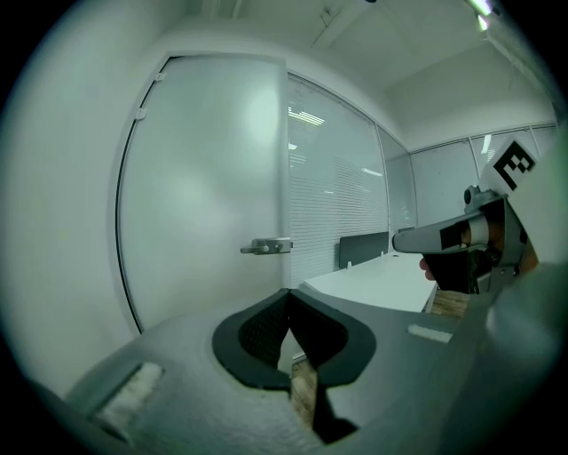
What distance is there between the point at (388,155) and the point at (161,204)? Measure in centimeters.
215.1
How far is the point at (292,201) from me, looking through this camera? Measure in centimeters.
76.2
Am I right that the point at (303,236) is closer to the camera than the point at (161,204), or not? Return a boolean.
false
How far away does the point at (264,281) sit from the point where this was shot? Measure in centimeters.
70.0
